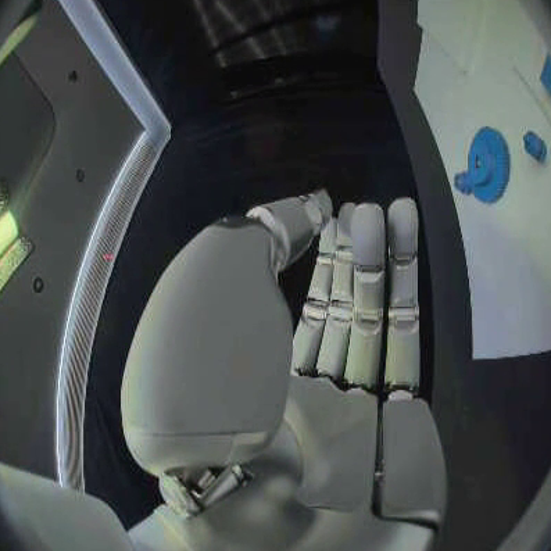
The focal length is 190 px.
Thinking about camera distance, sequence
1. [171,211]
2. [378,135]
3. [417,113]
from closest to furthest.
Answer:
[417,113], [378,135], [171,211]

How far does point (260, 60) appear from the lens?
3.193ft

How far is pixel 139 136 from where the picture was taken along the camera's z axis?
119.3 centimetres

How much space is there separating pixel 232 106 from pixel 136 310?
1314 millimetres

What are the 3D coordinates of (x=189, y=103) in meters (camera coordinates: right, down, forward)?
(-0.766, -1.207, 1.275)

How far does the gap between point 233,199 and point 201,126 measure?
793 mm

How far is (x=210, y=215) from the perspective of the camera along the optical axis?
91.8 cm

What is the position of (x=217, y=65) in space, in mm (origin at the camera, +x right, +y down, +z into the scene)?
(-436, -1230, 1001)

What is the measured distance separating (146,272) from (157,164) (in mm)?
833

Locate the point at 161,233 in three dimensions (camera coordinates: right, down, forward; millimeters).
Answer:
(-703, -200, 1020)

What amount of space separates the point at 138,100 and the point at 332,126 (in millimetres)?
1634

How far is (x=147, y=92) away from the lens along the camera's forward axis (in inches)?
44.52

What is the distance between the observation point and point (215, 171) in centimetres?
100.4

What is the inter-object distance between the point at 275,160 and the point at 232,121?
0.53 meters

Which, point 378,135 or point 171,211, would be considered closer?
point 378,135

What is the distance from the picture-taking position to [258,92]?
1126 mm

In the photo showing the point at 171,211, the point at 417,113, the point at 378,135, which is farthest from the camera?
the point at 171,211

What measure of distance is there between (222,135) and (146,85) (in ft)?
3.36

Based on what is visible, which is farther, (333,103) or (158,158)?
(158,158)

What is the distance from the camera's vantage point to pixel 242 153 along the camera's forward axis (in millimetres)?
978

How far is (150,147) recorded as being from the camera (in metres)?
1.26

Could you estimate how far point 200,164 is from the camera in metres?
1.08
